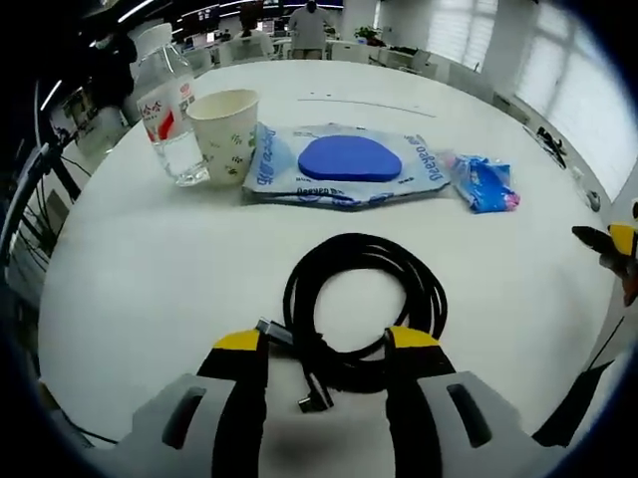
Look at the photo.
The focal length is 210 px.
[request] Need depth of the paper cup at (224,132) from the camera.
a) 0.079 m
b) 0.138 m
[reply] b) 0.138 m
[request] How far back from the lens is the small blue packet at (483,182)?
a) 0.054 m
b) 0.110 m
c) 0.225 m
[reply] c) 0.225 m
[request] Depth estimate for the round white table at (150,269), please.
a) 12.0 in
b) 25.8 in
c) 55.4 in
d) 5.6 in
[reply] d) 5.6 in
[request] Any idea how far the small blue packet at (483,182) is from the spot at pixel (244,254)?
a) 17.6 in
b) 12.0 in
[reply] b) 12.0 in
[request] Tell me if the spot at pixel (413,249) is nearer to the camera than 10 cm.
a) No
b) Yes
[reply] a) No
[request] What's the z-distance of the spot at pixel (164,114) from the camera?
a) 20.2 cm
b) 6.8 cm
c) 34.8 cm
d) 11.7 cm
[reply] d) 11.7 cm
